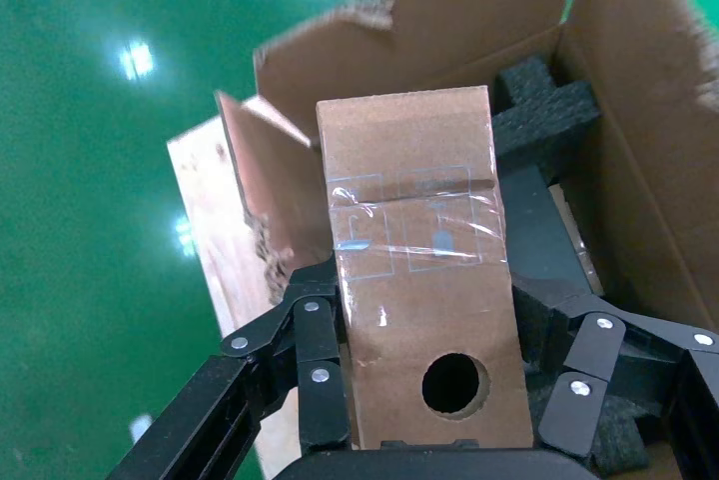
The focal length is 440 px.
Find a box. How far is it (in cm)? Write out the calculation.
Position in the image: (408, 160)
Opposite edges: (340, 285), (507, 263)
Size in the image = √((507 - 340)² + (285 - 263)²) = 168 px
Actual size ≈ 5.1 cm
Distance from the camera = focal length × actual size / size in the image = 440 × 5.1 / 168 = 13.4 cm
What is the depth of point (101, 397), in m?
0.53
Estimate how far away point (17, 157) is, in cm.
57.3
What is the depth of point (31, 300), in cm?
55.4
